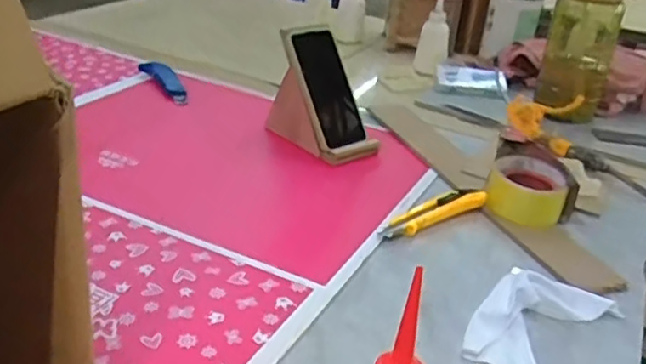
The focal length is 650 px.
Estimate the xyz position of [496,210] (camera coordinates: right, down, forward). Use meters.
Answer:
(0.206, 0.034, 0.769)

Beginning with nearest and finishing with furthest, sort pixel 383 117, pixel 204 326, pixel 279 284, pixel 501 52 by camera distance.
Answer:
pixel 204 326 → pixel 279 284 → pixel 383 117 → pixel 501 52

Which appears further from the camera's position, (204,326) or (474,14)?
(474,14)

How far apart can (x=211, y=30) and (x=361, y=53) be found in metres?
0.32

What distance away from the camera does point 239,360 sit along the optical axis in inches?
20.76

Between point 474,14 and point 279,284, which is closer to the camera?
point 279,284

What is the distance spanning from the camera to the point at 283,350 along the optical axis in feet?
1.79

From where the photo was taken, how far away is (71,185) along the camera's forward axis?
1.217 ft

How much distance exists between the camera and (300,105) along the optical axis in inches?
34.99

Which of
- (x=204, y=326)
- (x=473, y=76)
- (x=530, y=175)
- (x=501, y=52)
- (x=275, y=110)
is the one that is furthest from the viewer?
(x=501, y=52)

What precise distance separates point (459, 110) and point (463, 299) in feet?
1.76

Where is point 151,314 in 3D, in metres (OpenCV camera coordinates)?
(-0.150, 0.116, 0.568)

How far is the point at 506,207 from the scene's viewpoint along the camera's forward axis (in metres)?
0.76

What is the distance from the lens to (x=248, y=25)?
1.38 m

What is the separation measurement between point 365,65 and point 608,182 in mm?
619

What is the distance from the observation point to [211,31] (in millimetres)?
1350

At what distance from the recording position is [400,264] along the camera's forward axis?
669mm

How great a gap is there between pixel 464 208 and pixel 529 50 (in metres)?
0.60

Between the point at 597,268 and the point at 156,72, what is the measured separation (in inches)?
29.51

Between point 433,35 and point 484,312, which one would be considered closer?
point 484,312

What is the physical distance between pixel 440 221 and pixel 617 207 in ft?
0.86

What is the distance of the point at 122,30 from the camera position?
1.32m

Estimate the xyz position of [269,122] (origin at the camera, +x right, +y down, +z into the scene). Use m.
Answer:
(-0.080, -0.089, 0.961)
